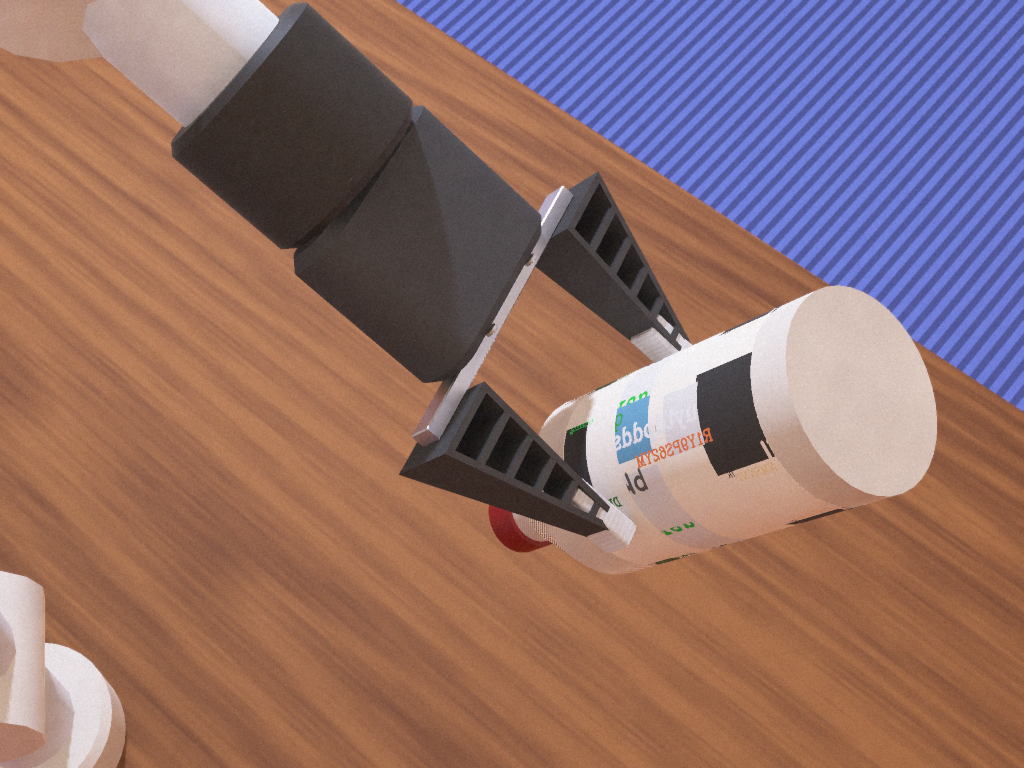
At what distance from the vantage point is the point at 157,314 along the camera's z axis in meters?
0.83

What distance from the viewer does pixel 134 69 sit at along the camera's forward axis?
1.505 ft

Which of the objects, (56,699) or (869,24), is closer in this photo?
(56,699)

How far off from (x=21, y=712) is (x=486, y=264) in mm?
273

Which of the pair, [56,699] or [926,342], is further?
[926,342]

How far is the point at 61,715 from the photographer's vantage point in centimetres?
67.2

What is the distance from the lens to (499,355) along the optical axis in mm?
820

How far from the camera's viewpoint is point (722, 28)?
2.02m

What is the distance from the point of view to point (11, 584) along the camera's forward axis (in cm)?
62.1

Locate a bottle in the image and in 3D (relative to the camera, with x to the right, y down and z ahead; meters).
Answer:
[746, 433], at (0.073, 0.015, 0.465)

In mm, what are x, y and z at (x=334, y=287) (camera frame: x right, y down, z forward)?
(-56, -31, 474)

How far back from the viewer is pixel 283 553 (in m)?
0.77

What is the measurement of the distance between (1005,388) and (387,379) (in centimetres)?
113.3

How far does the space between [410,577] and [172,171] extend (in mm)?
296

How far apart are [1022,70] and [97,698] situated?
64.75 inches

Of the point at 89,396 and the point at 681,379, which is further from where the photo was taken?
the point at 89,396

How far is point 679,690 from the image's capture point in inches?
28.68

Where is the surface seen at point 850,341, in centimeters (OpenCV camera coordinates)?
(10.7, -1.3, 47.4)
